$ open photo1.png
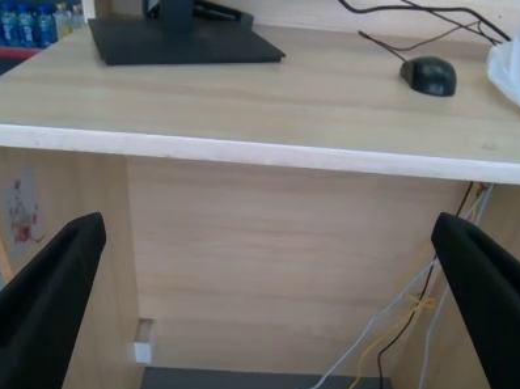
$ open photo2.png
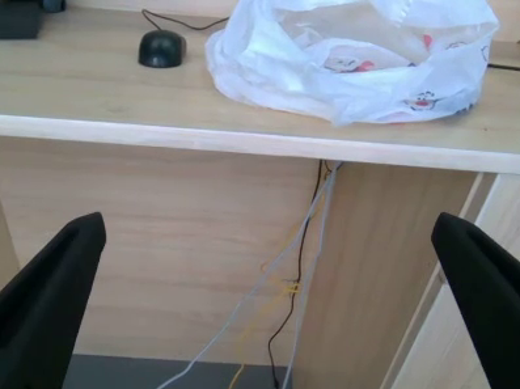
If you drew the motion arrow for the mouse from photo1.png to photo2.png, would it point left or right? Left.
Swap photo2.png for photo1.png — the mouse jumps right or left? Right.
